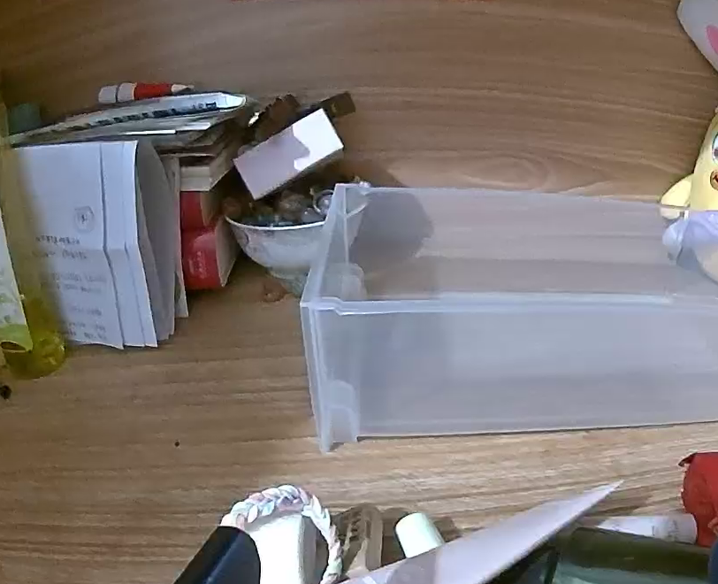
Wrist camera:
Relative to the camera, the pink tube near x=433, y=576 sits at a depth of 146 mm.
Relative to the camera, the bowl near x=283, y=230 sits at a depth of 364 mm.
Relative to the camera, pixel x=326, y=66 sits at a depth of 416 mm.
